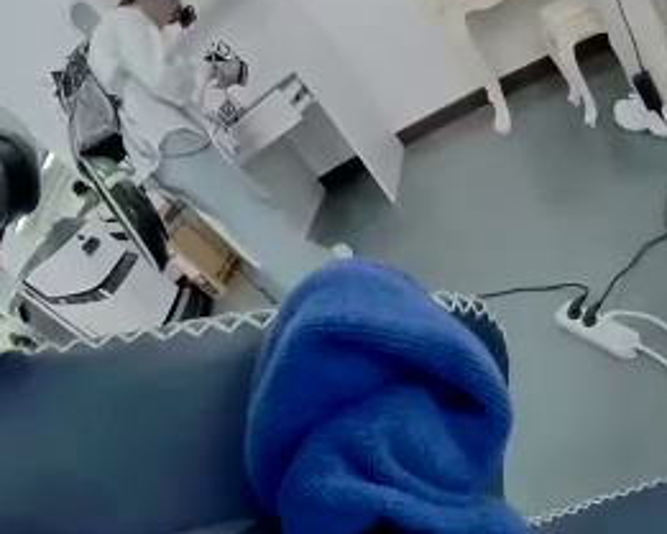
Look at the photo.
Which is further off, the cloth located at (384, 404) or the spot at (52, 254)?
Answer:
My answer is the spot at (52, 254).
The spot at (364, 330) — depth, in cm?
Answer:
Roughly 10.3 centimetres.
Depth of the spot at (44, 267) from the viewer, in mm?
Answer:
It's roughly 1977 millimetres from the lens.
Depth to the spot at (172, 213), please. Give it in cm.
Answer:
Approximately 238.6 centimetres.
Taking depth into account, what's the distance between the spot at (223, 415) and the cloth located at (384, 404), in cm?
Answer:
That's roughly 5.5 centimetres.
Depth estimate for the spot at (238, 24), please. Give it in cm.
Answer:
The spot at (238, 24) sits about 202.2 centimetres away.
